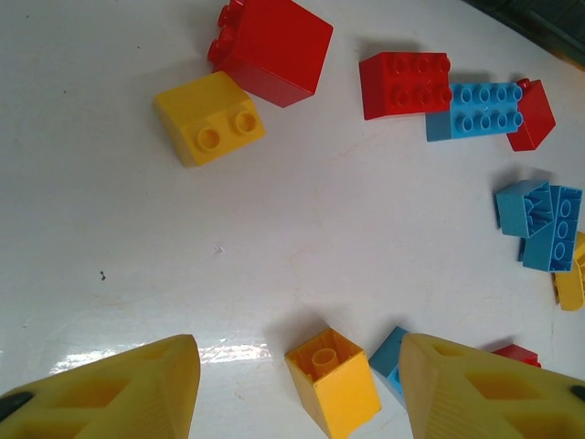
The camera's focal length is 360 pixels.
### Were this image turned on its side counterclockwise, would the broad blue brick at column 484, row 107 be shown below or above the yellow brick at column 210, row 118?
above

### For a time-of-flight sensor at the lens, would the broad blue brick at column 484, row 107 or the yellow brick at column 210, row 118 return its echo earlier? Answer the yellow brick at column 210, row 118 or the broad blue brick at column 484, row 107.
the yellow brick

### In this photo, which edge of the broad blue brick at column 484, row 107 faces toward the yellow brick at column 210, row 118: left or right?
left

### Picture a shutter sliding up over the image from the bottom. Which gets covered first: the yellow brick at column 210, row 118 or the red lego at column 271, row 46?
the yellow brick

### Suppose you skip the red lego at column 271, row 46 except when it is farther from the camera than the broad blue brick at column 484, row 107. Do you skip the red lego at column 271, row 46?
yes

